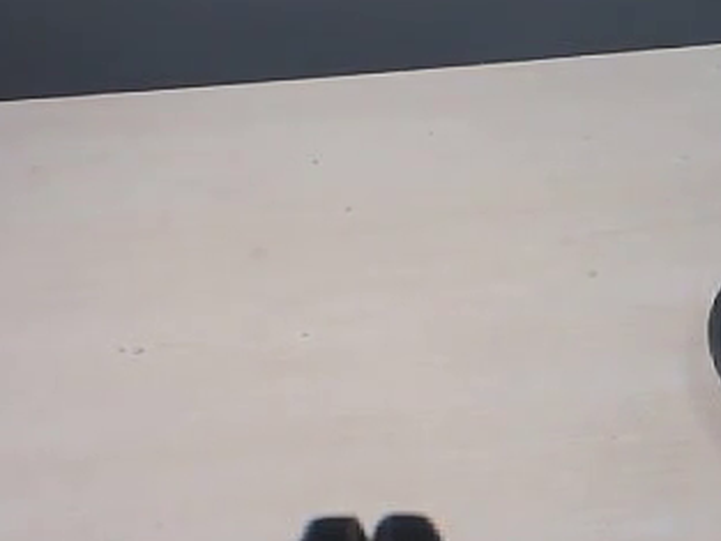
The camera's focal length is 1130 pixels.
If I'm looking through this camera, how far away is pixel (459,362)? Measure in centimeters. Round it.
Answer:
It's roughly 45 centimeters from the lens.
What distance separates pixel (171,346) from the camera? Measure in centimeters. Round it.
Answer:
Looks like 47 centimeters.
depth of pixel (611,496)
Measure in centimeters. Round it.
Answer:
Around 38 centimeters.
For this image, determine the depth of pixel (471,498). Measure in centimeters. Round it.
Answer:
Estimated at 38 centimeters.
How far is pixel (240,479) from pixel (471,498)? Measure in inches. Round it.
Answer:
Estimated: 3 inches.
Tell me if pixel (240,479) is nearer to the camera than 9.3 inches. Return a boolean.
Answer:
False
